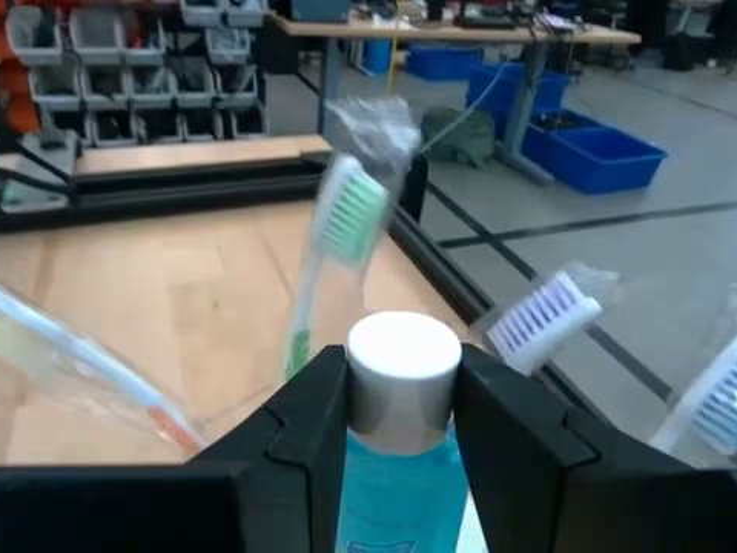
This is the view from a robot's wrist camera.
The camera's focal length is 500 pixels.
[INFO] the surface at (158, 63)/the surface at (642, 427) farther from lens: The surface at (158, 63).
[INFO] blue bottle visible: Yes.
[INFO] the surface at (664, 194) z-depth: 2.8 m.
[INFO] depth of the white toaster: White toaster not found.
